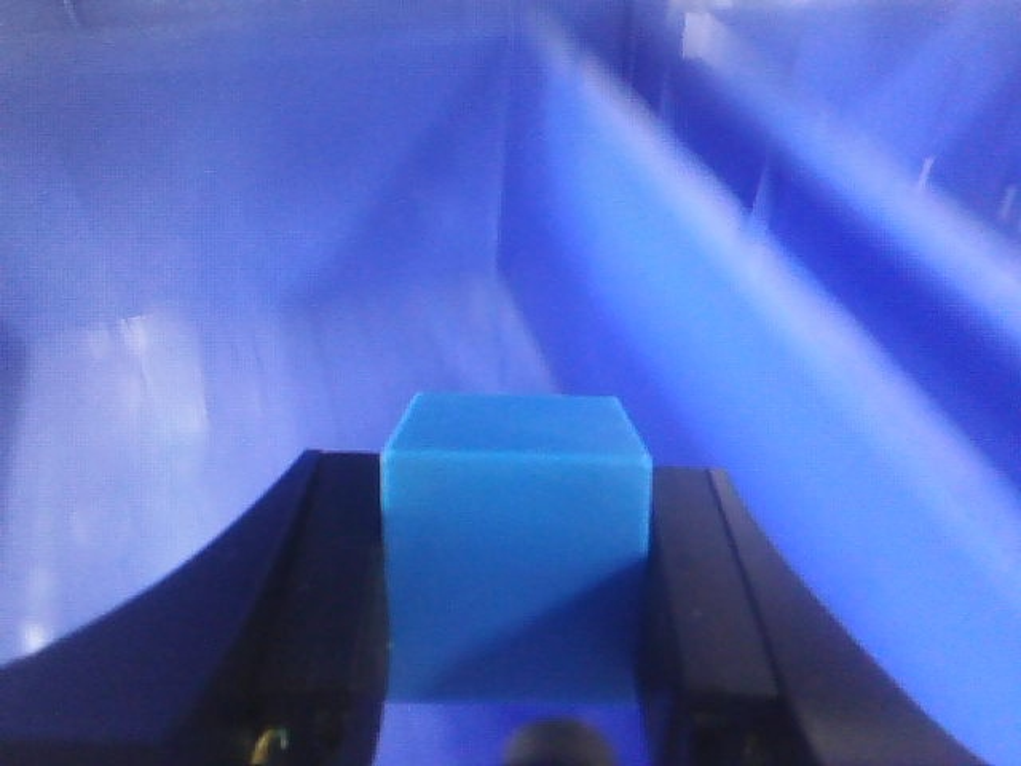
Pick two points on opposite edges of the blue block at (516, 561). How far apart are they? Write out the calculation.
True size ≈ 4.0 cm
Opposite edges: (516, 396), (516, 698)
Size in the image = 698 - 396 = 302 px
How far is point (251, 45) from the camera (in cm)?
37.6
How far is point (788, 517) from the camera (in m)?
0.242
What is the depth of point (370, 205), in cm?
44.0
